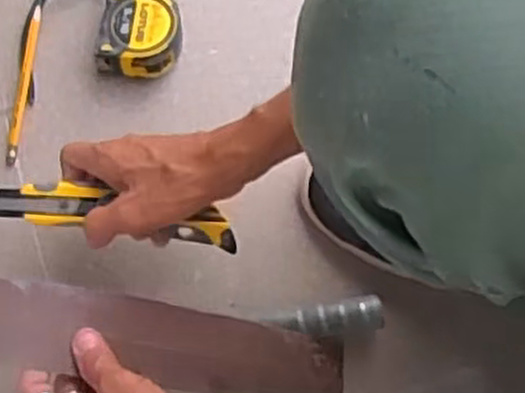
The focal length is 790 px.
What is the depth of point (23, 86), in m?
0.640
